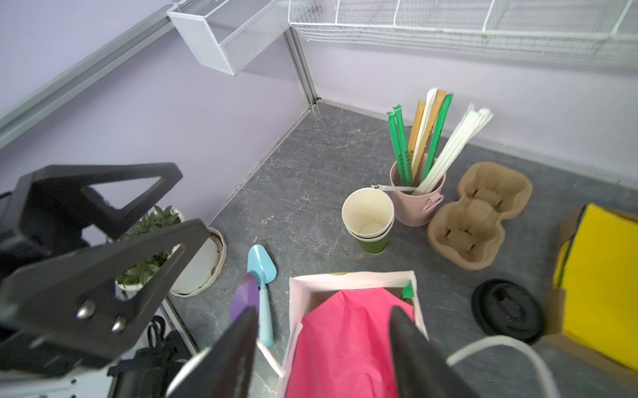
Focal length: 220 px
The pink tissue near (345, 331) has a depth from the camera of 0.206 m.
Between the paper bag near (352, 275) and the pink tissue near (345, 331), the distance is 0.050 m.
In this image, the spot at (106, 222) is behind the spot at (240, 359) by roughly 0.105 m.
